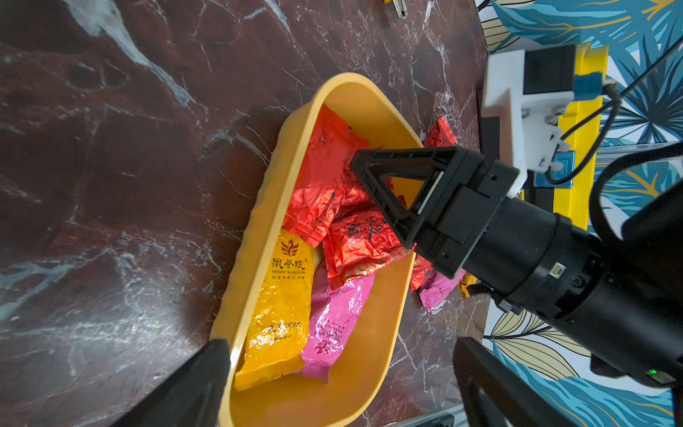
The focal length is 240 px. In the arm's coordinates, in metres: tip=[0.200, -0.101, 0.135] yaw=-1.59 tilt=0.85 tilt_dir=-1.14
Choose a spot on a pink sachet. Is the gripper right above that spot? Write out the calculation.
Pink sachet: at (335, 306)
Going straight down, the gripper lands at: (242, 280)
Error right in the picture ~ 0.082 m
Error up in the picture ~ -0.045 m
Picture right, in the arm's axes = (cos(yaw), sin(yaw)) = (cos(-1.59), sin(-1.59)) = (-0.019, -1.000)
Picture up, in the arm's axes = (-sin(yaw), cos(yaw)) = (1.000, -0.019)
Move = error right * picture right + error up * picture up = 0.082 * (-0.019, -1.000) + (-0.045) * (1.000, -0.019) = (-0.047, -0.081) m
Goal = tip + move = (0.200, -0.101) + (-0.047, -0.081) = (0.153, -0.182) m
Distance to move = sqrt((-0.047)**2 + (-0.081)**2) = 0.094 m
Lined up (within 0.02 m)? 0.094 >= 0.02, so no
